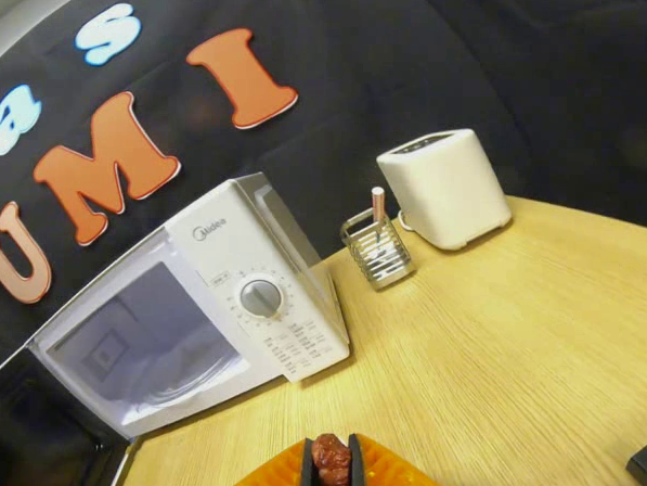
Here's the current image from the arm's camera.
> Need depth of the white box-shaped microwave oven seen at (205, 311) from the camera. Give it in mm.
Approximately 363 millimeters.
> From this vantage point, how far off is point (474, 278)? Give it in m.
Roughly 0.400 meters.
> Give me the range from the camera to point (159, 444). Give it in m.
Its depth is about 0.400 meters.
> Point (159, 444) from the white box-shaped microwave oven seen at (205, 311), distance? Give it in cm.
About 28.4 centimeters apart.
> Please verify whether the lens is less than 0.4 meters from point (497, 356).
Yep
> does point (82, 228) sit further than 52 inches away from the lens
Nope
